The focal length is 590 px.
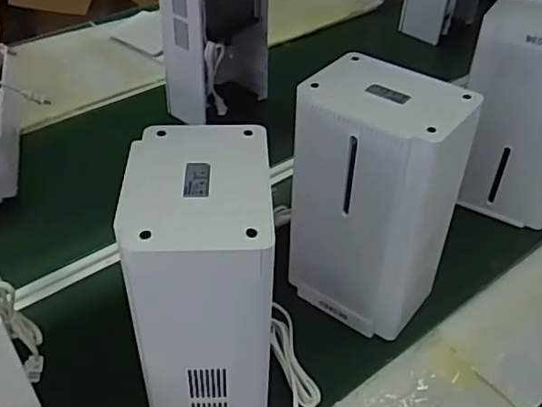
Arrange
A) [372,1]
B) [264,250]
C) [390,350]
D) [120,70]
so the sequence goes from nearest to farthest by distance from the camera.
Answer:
[264,250] < [390,350] < [120,70] < [372,1]

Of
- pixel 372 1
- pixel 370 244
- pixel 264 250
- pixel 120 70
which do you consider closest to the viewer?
pixel 264 250

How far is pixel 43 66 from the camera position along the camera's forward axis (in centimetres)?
137.9

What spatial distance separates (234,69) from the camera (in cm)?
137.2

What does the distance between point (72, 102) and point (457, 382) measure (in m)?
0.96

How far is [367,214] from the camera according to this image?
73.1cm

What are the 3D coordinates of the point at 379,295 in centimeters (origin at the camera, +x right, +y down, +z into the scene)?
(14.6, 12.4, 79.2)

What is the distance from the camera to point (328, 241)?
802 millimetres

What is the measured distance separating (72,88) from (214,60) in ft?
1.29

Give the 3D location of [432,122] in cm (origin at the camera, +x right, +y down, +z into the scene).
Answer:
(18.2, -9.1, 66.0)

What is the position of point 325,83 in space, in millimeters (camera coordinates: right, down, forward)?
(67, -148, 721)

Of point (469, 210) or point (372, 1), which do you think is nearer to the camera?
point (469, 210)

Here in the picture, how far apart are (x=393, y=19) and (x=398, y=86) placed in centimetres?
100.2

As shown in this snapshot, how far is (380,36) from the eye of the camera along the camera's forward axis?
5.476ft

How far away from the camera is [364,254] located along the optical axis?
2.515 ft

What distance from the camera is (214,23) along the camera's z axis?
3.704ft

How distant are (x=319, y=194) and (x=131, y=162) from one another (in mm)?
276

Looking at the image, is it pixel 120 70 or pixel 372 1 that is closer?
pixel 120 70

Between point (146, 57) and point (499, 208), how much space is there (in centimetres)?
89.8

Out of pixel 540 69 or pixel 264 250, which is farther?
pixel 540 69

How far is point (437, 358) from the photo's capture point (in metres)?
0.81

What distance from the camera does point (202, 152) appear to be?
1.991 feet

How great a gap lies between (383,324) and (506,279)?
0.25 metres
